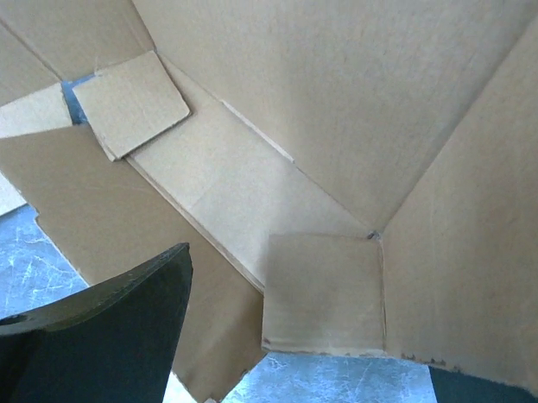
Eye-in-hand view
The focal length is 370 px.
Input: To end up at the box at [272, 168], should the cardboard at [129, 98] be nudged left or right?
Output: right
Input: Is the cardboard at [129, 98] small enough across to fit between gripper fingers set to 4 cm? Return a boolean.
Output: False
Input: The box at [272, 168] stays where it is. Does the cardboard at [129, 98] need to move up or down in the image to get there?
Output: down
